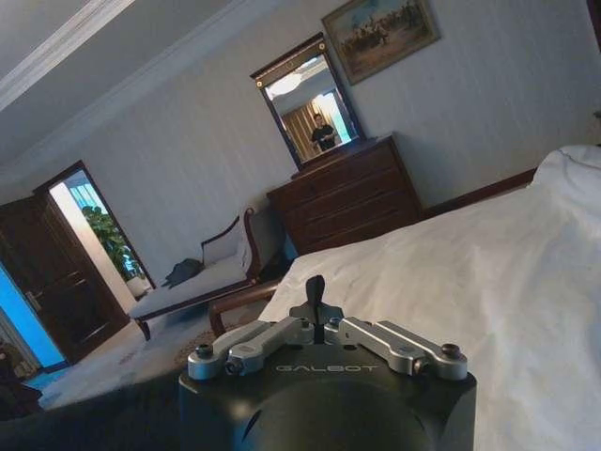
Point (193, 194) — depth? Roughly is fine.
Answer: 4.0 m
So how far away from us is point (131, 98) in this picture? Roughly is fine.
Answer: 3.8 m
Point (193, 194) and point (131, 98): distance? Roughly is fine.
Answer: 1.2 m
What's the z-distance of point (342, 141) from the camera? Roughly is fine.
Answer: 3.4 m
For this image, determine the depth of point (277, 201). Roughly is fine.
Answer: 3.2 m
